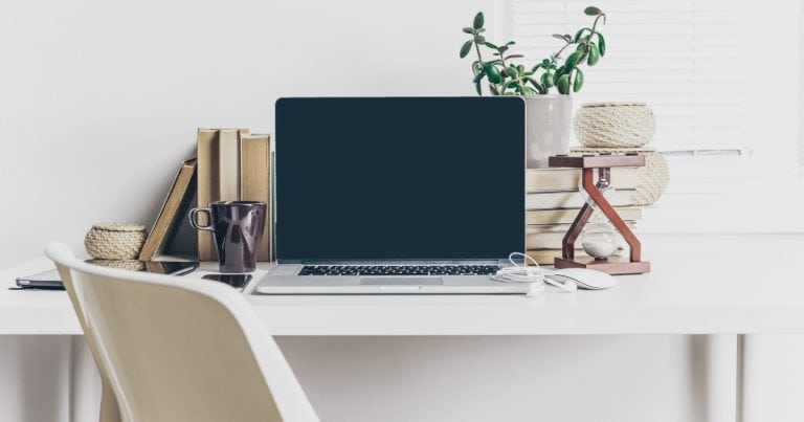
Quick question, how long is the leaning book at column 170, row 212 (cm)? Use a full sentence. Judging from the image, the leaning book at column 170, row 212 is about 16.6 cm long.
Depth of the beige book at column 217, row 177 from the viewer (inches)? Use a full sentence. Seen from the camera, the beige book at column 217, row 177 lies at a depth of 81.3 in.
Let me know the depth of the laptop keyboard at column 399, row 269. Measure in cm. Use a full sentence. The laptop keyboard at column 399, row 269 has a depth from the camera of 193.1 cm.
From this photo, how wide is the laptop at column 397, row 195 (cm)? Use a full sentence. The width of the laptop at column 397, row 195 is 35.4 cm.
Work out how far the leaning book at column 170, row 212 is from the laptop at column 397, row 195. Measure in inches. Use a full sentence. The laptop at column 397, row 195 lies at a distance from the leaning book at column 170, row 212 of about 13.5 in.
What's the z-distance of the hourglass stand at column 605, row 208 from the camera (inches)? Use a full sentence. The depth of the hourglass stand at column 605, row 208 is 76.7 in.
